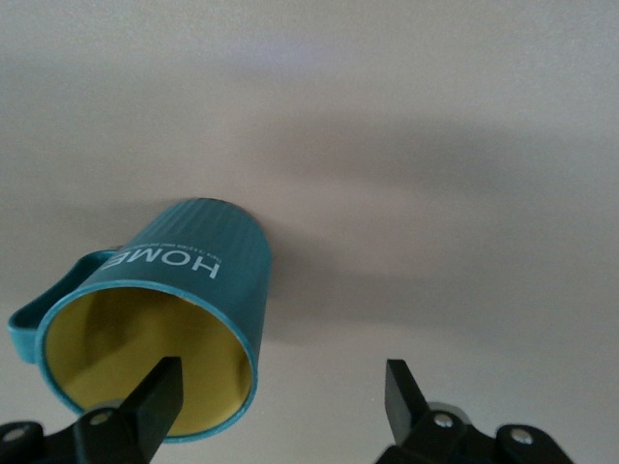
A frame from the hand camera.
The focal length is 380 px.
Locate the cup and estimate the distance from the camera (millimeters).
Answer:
198,275, 141 mm
